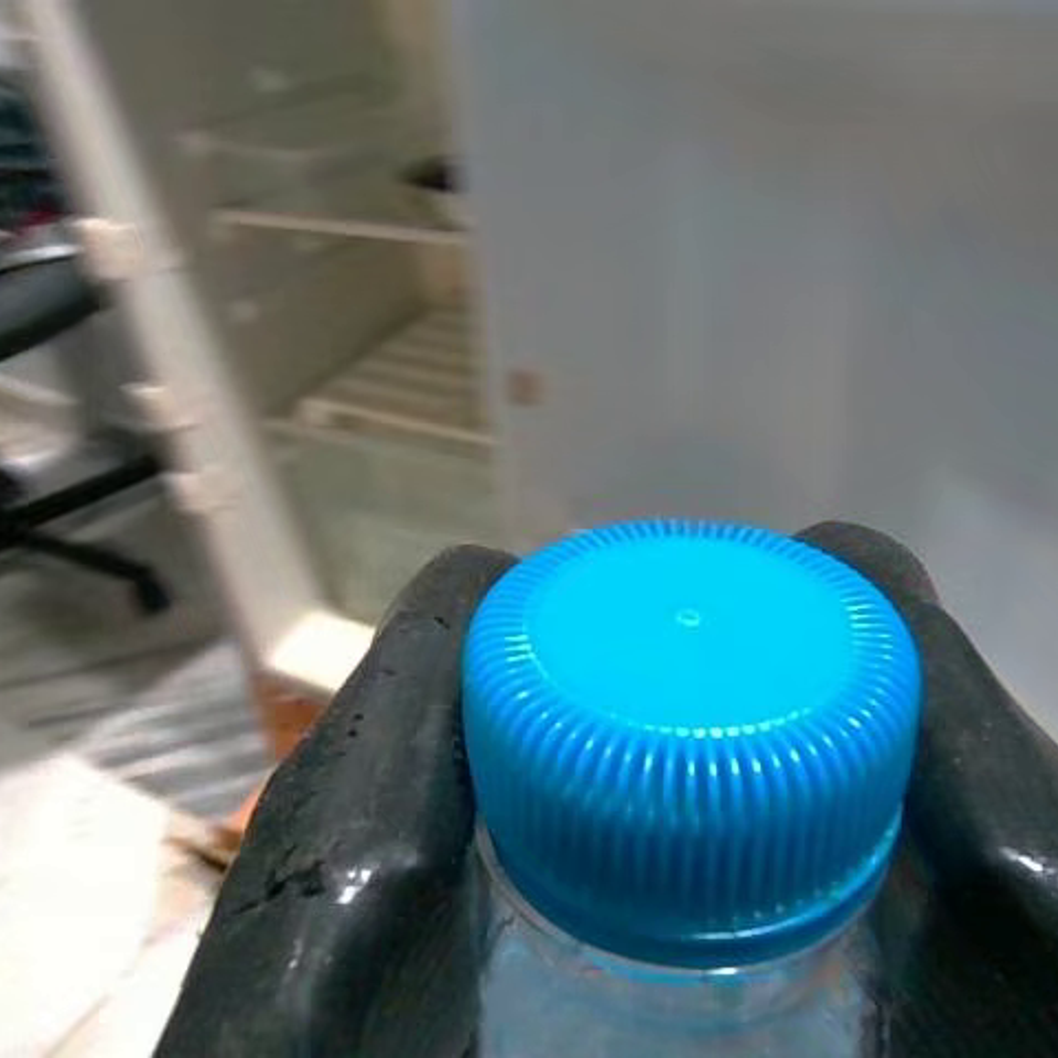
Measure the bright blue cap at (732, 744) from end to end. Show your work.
Actual size ≈ 3.1 cm
Endpoints: (467, 734), (911, 752)
Apparent size = √((911 − 467)² + (752 − 734)²) = 444 px
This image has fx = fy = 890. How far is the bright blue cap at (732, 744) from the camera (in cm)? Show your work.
Depth = focal length × actual size / apparent size = 890 × 3.1 / 444 = 6.2 cm
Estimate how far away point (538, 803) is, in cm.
5.8
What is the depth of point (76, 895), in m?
0.938
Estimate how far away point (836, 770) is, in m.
0.056
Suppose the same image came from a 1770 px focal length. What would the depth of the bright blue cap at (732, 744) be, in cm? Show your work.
Depth = focal length × actual size / apparent size = 1770 × 3.1 / 444 = 12.4 cm
